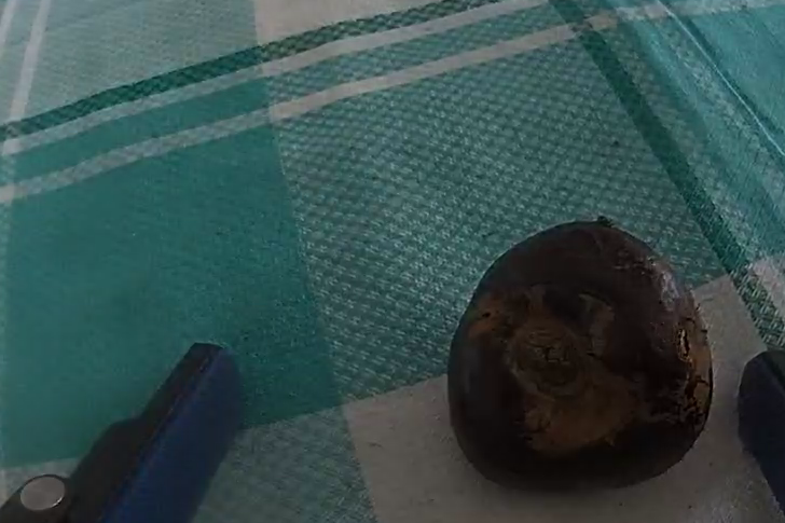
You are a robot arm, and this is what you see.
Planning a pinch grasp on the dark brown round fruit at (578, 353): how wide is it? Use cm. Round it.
About 4 centimeters.
